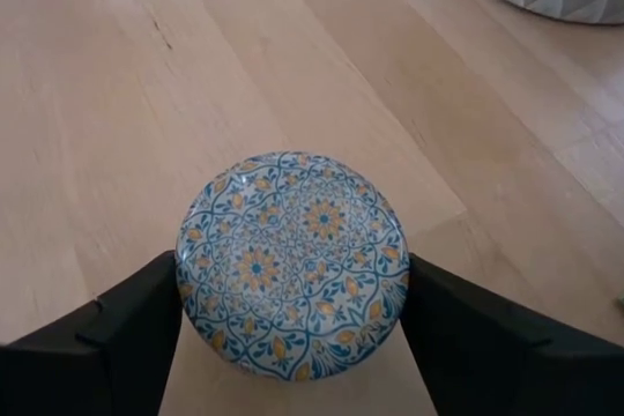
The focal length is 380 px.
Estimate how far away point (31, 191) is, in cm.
14.7
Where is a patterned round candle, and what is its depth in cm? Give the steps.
Pixel: (294, 261)
Edge pixels: (292, 153), (292, 379)
Size in the image = 379 − 153 = 226 px
True size ≈ 6.2 cm
Distance = focal length × true size ÷ size in the image = 380 × 6.2 ÷ 226 = 10.4 cm
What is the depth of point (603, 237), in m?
0.139
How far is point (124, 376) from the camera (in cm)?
6.7
